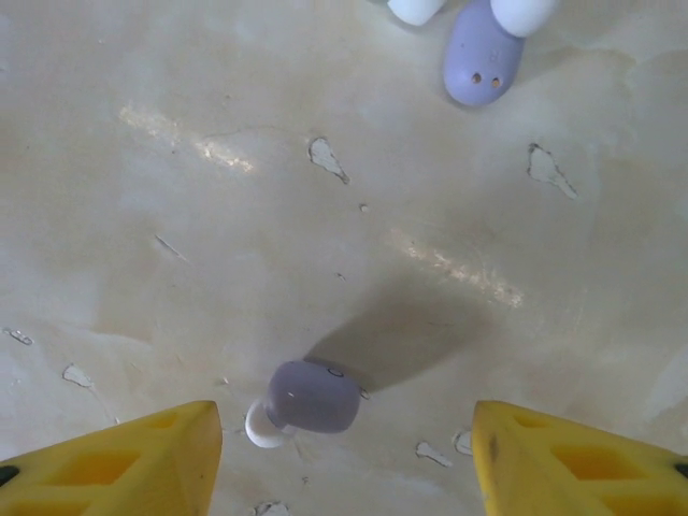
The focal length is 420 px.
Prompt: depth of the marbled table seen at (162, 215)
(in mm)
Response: 98

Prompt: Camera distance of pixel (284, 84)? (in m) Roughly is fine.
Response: 0.09

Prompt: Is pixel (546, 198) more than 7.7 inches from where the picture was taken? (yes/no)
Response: No

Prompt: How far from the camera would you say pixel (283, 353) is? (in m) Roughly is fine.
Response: 0.10

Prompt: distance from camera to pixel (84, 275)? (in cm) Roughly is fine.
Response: 10

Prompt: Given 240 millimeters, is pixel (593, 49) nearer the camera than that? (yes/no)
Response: Yes

